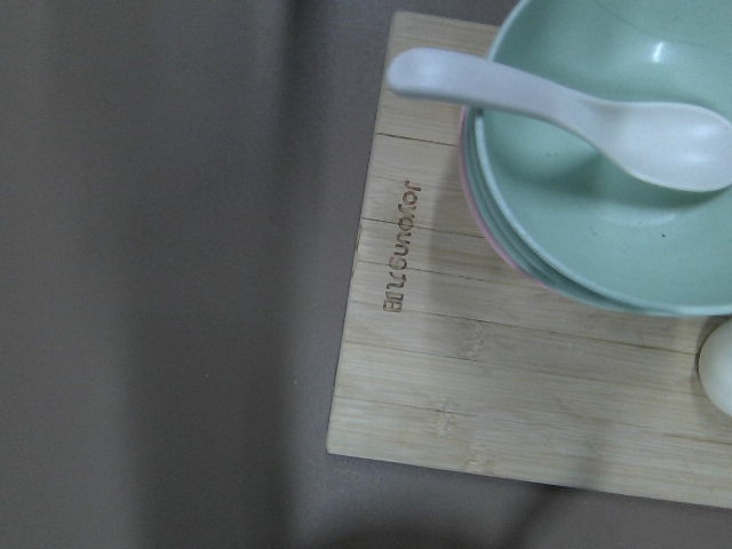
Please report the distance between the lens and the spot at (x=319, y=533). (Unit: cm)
About 31 cm.
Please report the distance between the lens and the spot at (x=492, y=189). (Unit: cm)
About 18 cm.
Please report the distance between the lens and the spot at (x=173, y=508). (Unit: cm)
About 31 cm.
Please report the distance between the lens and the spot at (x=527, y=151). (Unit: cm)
About 22 cm.
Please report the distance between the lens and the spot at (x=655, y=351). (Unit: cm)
About 29 cm.
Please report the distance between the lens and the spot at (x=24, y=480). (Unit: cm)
About 31 cm.
